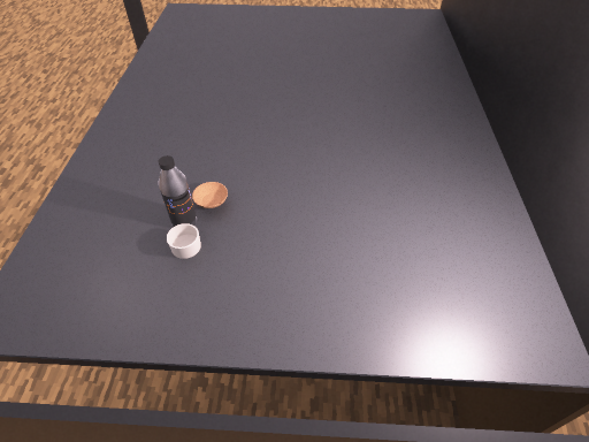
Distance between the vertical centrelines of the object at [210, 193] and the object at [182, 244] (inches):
5.6
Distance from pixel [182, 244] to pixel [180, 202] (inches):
3.8
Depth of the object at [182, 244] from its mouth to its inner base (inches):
1.2
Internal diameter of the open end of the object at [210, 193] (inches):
3.2
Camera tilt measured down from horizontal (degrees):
49
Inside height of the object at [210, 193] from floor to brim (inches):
0.9
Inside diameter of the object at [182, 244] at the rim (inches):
2.4
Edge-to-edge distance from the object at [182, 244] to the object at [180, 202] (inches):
0.6
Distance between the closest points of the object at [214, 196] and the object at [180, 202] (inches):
0.5
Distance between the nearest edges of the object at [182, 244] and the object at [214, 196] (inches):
2.7
